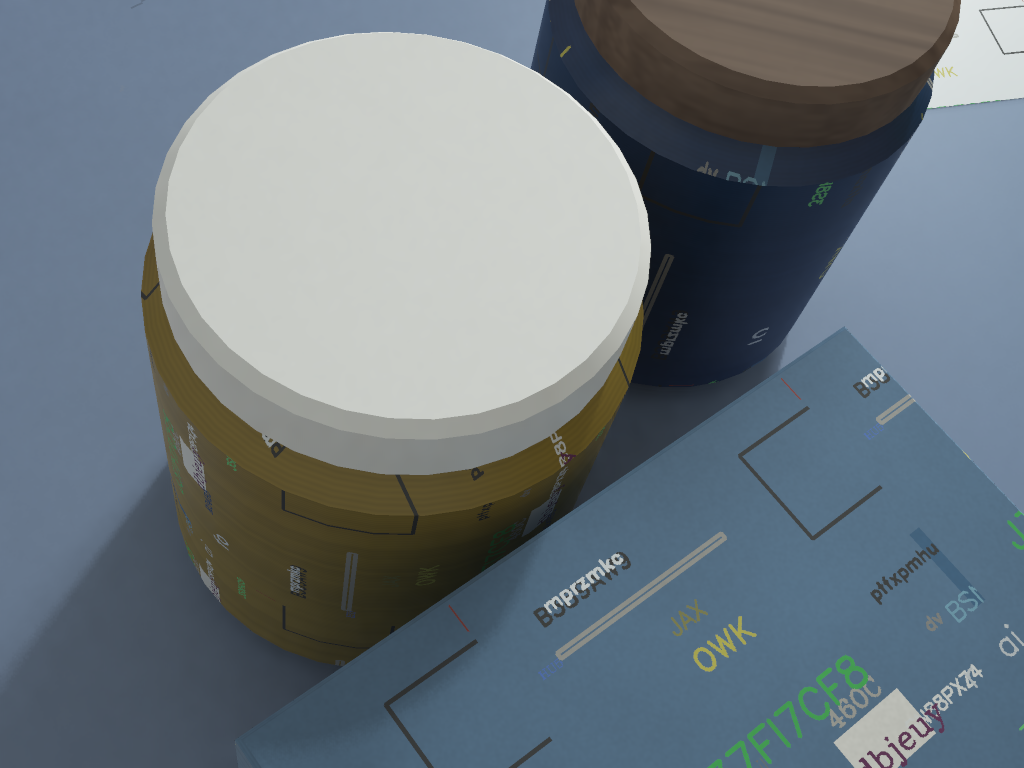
Question: What depth would a depth sensor at the camera report for the point at [159, 394]?
Answer: ~206 mm

Question: whether the jar at pixel [384, 326] is farther from the viewer than the point at [926, 117]
Answer: No

Question: Estimate depth: the point at [429, 618].
Answer: ~186 mm

Question: How far is the point at [926, 117] located from the jar at pixel [384, 326]?
Answer: ~222 mm

